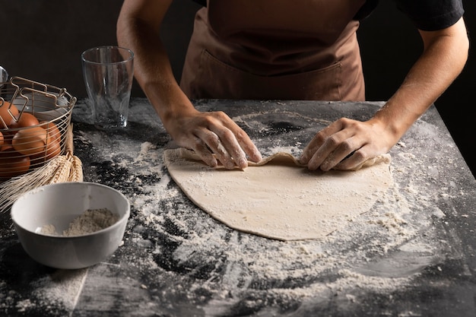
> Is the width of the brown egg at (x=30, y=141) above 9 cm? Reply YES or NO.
NO
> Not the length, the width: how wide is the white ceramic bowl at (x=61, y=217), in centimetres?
14.9
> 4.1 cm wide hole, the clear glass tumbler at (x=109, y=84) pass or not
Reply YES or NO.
NO
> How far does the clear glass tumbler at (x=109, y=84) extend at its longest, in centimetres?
14.0
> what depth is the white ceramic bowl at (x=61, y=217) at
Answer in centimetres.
129.6
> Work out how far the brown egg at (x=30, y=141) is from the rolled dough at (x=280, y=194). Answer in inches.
14.9
